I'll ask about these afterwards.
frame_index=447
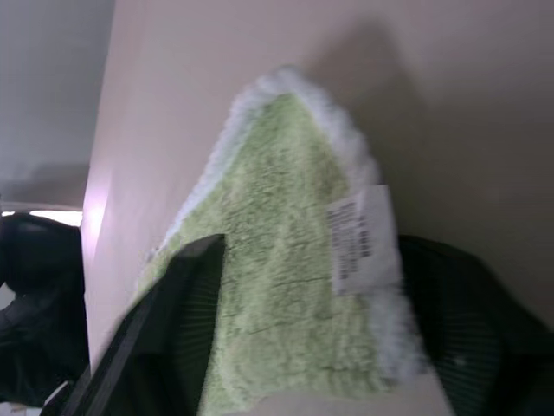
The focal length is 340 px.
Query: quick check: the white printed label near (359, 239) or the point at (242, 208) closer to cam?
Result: The white printed label near (359, 239), by the look of it.
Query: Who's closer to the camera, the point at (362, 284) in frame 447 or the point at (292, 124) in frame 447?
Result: the point at (362, 284) in frame 447
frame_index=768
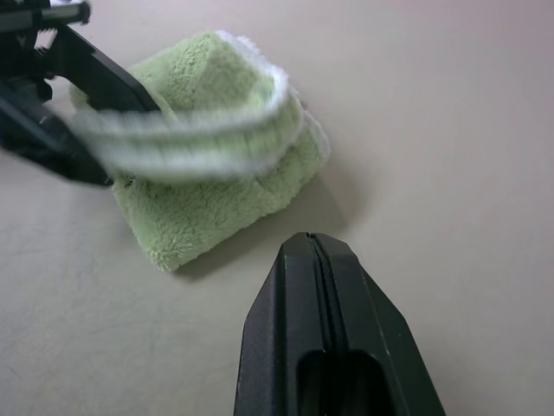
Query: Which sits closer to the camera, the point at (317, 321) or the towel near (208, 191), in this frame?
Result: The point at (317, 321) is closer.
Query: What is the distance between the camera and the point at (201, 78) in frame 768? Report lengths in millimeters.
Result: Maybe 198mm.
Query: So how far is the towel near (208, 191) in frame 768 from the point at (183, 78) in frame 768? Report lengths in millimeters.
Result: They're about 73mm apart.
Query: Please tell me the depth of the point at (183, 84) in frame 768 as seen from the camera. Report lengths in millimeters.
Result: Estimated at 199mm.
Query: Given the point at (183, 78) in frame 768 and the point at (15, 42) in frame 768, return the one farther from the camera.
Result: the point at (183, 78) in frame 768
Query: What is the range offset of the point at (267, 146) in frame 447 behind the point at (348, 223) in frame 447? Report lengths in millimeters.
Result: The point at (267, 146) in frame 447 sits 45mm further back.
